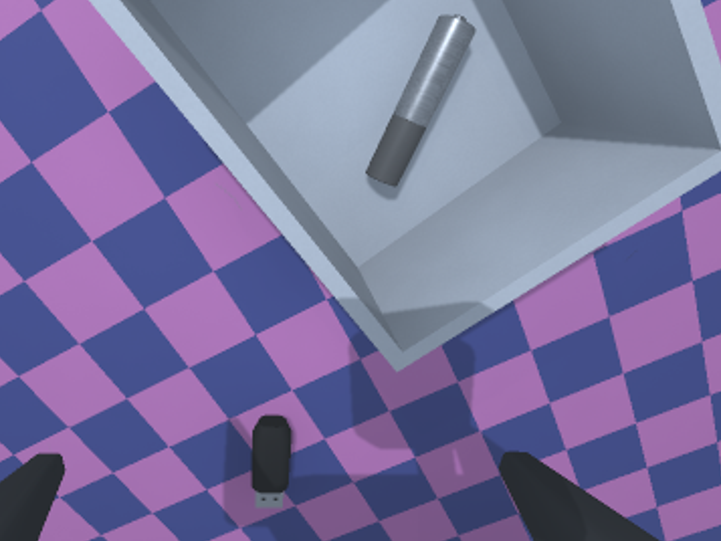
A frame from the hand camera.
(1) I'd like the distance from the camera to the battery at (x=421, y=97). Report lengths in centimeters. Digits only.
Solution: 13.6
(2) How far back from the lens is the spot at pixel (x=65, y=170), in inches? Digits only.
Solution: 5.2
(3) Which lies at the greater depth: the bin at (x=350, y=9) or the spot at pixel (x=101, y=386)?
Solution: spot at pixel (x=101, y=386)
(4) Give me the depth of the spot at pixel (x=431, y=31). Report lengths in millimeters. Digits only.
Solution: 140
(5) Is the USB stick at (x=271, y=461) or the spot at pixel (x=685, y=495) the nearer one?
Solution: USB stick at (x=271, y=461)
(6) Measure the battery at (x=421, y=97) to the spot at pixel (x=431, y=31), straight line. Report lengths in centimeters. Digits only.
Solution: 2.0
